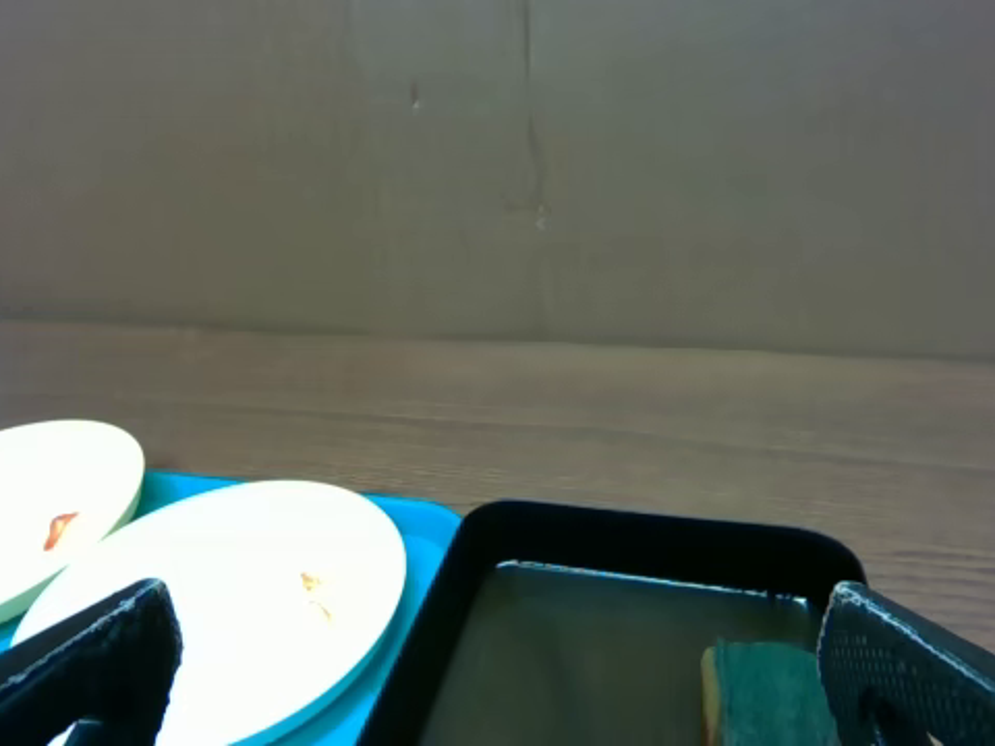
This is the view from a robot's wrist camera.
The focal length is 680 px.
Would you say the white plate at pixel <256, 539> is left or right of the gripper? left
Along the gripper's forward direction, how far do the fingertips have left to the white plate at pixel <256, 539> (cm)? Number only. 23.8
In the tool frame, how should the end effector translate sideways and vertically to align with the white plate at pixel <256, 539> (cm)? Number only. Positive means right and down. (-14.0, 17.8)
